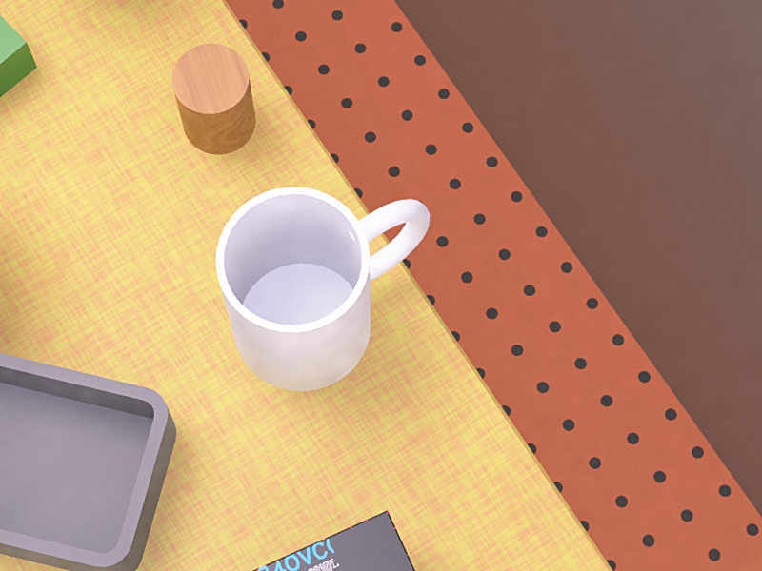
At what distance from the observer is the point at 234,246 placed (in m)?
0.81

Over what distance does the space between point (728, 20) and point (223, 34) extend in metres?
0.31

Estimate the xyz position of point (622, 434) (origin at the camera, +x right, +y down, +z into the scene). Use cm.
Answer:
(20.3, 12.5, 156.2)

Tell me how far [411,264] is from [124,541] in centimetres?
82.0

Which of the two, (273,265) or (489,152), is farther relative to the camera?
(489,152)

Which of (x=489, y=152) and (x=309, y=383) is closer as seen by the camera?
(x=309, y=383)

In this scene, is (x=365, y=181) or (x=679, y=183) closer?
(x=679, y=183)

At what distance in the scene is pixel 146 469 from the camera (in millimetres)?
822

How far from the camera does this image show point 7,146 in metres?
0.91

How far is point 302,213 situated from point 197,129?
3.60 inches

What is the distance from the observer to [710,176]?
1.23 m

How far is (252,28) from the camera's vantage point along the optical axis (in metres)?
1.68

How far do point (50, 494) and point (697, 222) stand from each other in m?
0.59

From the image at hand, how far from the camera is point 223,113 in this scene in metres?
0.86

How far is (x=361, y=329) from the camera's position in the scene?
0.83 m

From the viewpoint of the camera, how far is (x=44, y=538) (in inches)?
33.34

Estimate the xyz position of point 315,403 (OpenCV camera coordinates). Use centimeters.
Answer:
(-3.0, 5.5, 87.0)
